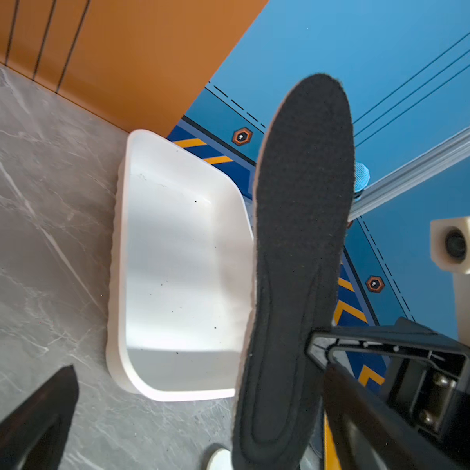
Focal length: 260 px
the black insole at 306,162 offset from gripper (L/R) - Right: 0.06 metres.
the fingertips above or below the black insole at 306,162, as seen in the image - Below.
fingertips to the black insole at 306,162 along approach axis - 0.09 metres.
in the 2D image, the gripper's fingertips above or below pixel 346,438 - Above.
